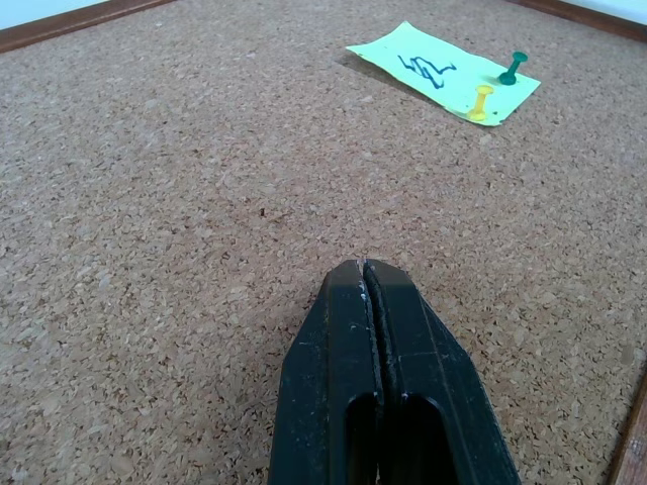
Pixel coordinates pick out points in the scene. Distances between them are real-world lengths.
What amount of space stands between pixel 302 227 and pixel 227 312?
0.112 ft

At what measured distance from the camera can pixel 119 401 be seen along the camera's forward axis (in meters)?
0.088

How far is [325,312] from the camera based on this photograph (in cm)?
8.0

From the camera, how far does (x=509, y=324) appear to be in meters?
0.102

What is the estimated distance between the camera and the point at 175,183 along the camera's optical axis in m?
0.130

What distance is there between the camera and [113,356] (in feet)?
0.308

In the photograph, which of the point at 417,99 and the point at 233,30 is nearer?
the point at 417,99

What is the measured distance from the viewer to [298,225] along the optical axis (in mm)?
121

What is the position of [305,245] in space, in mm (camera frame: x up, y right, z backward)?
(-1, -4, -116)

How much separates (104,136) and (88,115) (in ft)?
0.055

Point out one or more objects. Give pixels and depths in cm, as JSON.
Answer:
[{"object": "green pin", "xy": [515, 69], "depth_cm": 17.5}, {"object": "yellow pin", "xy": [482, 101], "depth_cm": 16.6}]

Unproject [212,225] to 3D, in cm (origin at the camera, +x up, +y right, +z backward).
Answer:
(0.5, -3.2, -11.9)

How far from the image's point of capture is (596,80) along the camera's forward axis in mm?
184

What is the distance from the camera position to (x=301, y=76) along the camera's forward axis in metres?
0.174

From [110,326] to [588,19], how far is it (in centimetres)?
28.7

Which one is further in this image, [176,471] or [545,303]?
[545,303]

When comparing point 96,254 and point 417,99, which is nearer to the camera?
point 96,254

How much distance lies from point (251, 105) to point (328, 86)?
0.035 meters
